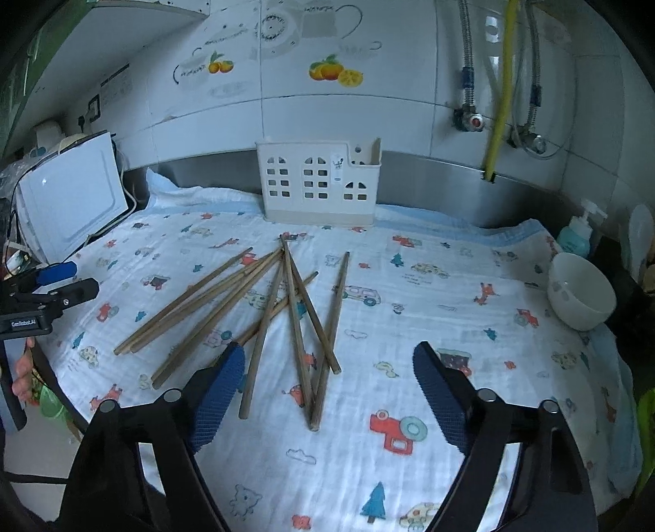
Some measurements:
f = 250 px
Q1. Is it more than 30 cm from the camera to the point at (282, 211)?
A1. Yes

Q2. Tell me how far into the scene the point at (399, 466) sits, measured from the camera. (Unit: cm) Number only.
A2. 13.7

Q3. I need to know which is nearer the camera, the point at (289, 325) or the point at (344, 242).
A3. point at (289, 325)

